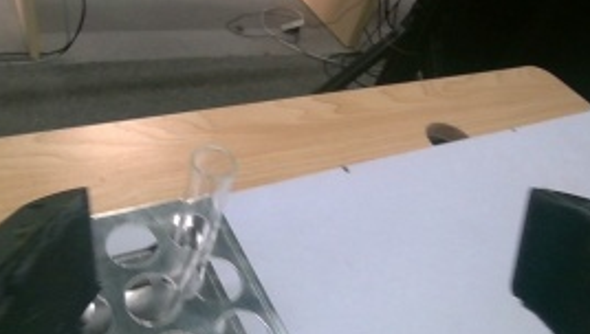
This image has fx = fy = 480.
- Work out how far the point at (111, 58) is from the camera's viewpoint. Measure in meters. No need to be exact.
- Somewhere near 1.49 m.
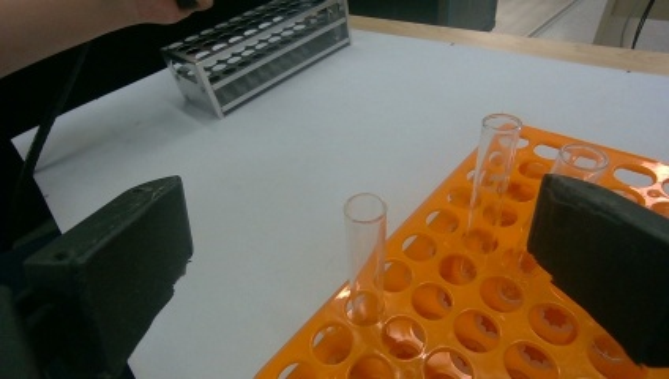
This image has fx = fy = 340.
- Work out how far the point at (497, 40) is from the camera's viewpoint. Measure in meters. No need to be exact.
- Somewhere near 0.50 m.
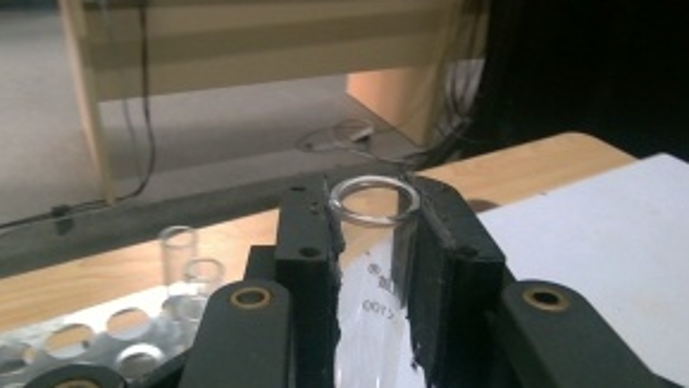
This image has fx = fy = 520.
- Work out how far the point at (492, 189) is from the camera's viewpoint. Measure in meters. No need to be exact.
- Somewhere near 0.53 m.
